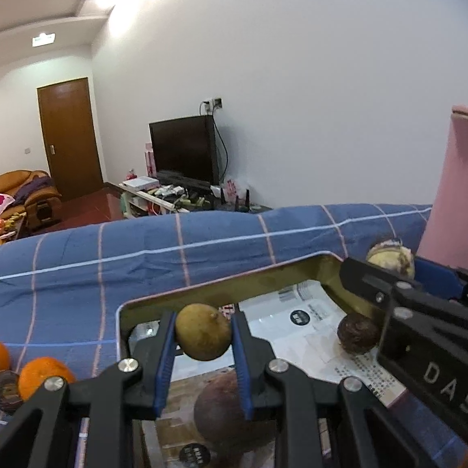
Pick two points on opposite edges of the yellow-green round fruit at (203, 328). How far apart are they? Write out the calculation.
Actual size ≈ 2.6 cm
Endpoints: (203, 303), (203, 361)
Apparent size = 361 − 303 = 58 px
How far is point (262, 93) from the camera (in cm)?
110.4
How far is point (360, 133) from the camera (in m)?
0.794
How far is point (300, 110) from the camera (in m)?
0.975
